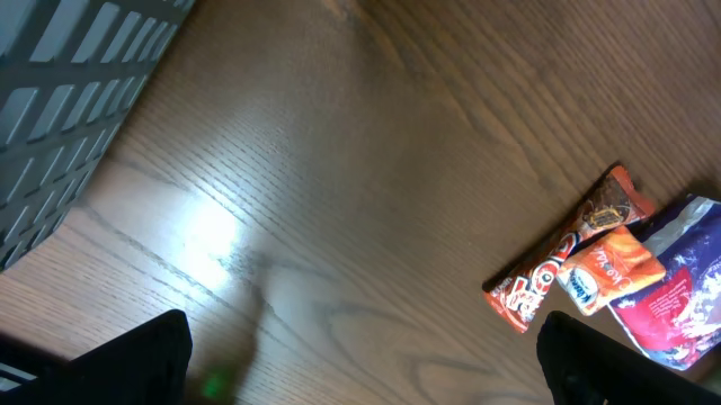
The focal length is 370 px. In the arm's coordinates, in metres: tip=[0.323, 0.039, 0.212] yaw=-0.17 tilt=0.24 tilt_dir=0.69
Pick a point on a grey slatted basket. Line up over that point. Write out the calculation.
Grey slatted basket: at (81, 45)
Where the gripper would land: (320, 170)
Offset right in the picture: about -0.094 m
Offset up in the picture: about 0.077 m
Picture right, in the arm's axes = (cos(yaw), sin(yaw)) = (cos(-0.17), sin(-0.17)) = (0.986, -0.169)
Picture up, in the arm's axes = (-sin(yaw), cos(yaw)) = (0.169, 0.986)
Move = offset right * picture right + offset up * picture up = -0.094 * (0.986, -0.169) + 0.077 * (0.169, 0.986) = (-0.080, 0.092) m
Target = tip + move = (0.323, 0.039) + (-0.080, 0.092) = (0.243, 0.131) m
Length of the move = sqrt((-0.080)^2 + 0.092^2) = 0.122 m
Lined up before the move (within 0.02 m)? 0.122 >= 0.02, so no
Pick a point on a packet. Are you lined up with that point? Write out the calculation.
Packet: at (614, 206)
Where the gripper would land: (320, 170)
Offset right in the picture: about 0.259 m
Offset up in the picture: about -0.029 m
Picture right, in the arm's axes = (cos(yaw), sin(yaw)) = (cos(-0.17), sin(-0.17)) = (0.986, -0.169)
Picture up, in the arm's axes = (-sin(yaw), cos(yaw)) = (0.169, 0.986)
Move = offset right * picture right + offset up * picture up = 0.259 * (0.986, -0.169) + (-0.029) * (0.169, 0.986) = (0.250, -0.072) m
Target = tip + move = (0.323, 0.039) + (0.250, -0.072) = (0.573, -0.033) m
Length of the move = sqrt(0.250^2 + (-0.072)^2) = 0.260 m
Lined up (within 0.02 m)? 0.260 >= 0.02, so no
